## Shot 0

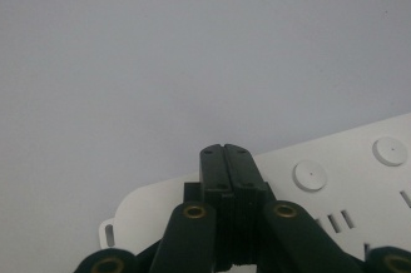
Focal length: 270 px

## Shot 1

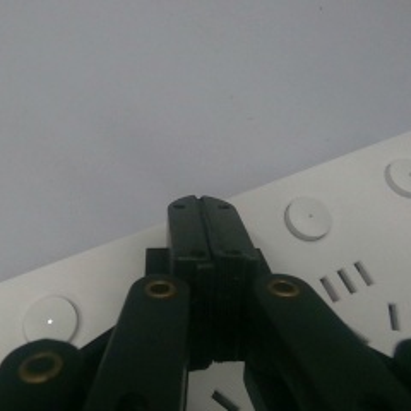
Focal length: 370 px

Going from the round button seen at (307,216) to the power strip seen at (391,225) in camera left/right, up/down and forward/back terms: 2.8 centimeters right, 0.3 centimeters down and 0.2 centimeters forward.
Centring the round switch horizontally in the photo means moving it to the right.
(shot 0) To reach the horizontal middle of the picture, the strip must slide left.
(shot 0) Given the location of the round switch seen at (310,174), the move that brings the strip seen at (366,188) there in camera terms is 2.4 centimeters left, 0.6 centimeters up and 0.2 centimeters forward.
